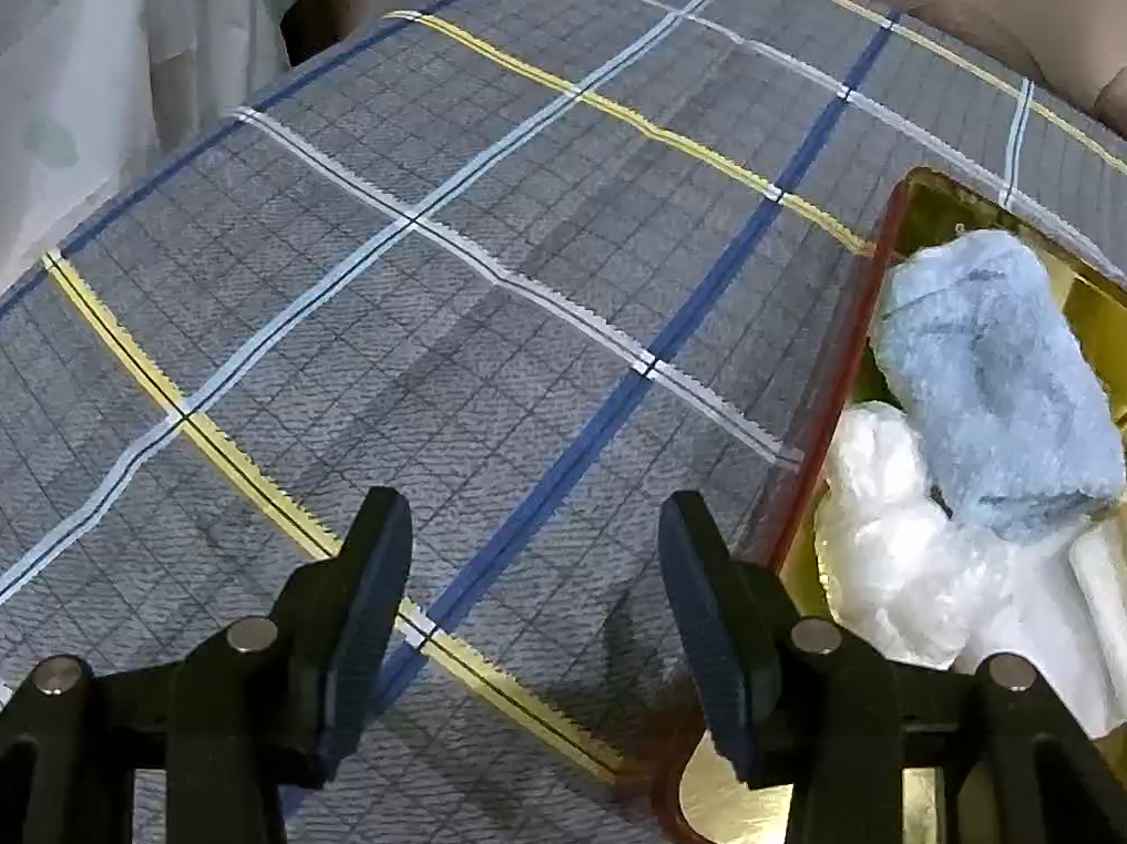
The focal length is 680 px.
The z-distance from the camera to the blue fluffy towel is 14.8 cm.
